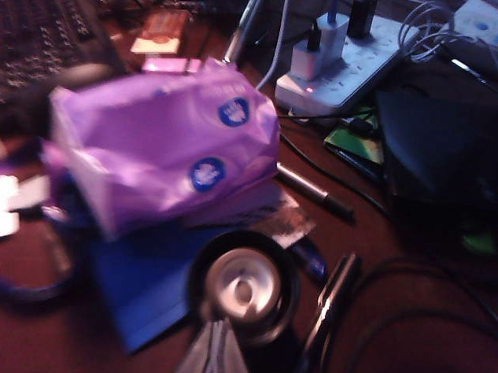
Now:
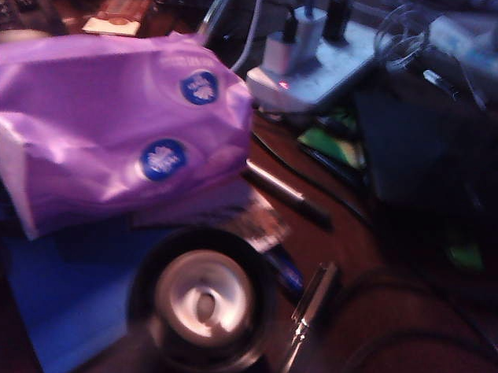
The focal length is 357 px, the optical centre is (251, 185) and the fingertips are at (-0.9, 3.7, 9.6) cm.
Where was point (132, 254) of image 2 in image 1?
[186, 250]
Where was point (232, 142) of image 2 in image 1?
[263, 153]
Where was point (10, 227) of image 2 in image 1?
[91, 233]
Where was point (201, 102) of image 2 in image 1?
[234, 124]
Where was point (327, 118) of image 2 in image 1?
[352, 119]
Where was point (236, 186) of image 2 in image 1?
[268, 188]
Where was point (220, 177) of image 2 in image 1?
[254, 183]
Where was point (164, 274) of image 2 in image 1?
[211, 268]
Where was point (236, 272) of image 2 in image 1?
[267, 266]
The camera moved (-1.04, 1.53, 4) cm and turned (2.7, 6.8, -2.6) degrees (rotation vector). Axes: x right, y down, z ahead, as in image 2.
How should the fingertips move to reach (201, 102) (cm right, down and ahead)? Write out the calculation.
In image 1: (234, 124)
Lens distortion: small
With the camera's turn undone = (234, 124) rotated by (-2.7, -6.8, 2.6) degrees = (194, 139)
Disparity in y = 139 - 102 = 37 px
Pixels from centre = 139 - 185 = -46 px
Depth = (focal length * move down - pixels from centre * move ahead) / disparity = (357 * 1.53 - (-46) * 4) / 37 = (546.21 - (-184)) / 37 = 730.21 / 37 = 19.7 cm
Right of the camera = (x - centre x) * depth / focal length = (201 - 251) * 19.7 / 357 = -2.8 cm
Down from the camera = (y - centre y) * depth / focal length = (102 - 185) * 19.7 / 357 = -4.6 cm
Offset = (right, down, depth) - fingertips = (-2.8, -4.6, 19.7) - (-0.9, 3.7, 9.6) = (-1.9, -8.3, 10.1) cm
Would closing now pinch that exact spot? no
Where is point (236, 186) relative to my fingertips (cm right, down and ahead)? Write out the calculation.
In image 1: (268, 188)
Lens distortion: small
With the camera's turn undone = (268, 188) rotated by (-2.7, -6.8, 2.6) degrees = (225, 205)
Disparity in y = 205 - 186 = 19 px
Pixels from centre = 205 - 185 = 20 px
Depth = (focal length * move down - pixels from centre * move ahead) / disparity = (357 * 1.53 - 20 * 4) / 19 = (546.21 - 80) / 19 = 466.21 / 19 = 24.5 cm
Right of the camera = (x - centre x) * depth / focal length = (236 - 251) * 24.5 / 357 = -1.0 cm
Down from the camera = (y - centre y) * depth / focal length = (186 - 185) * 24.5 / 357 = 0.1 cm
Offset = (right, down, depth) - fingertips = (-1.0, 0.1, 24.5) - (-0.9, 3.7, 9.6) = (-0.1, -3.6, 14.9) cm
Would closing now pinch that exact spot? no
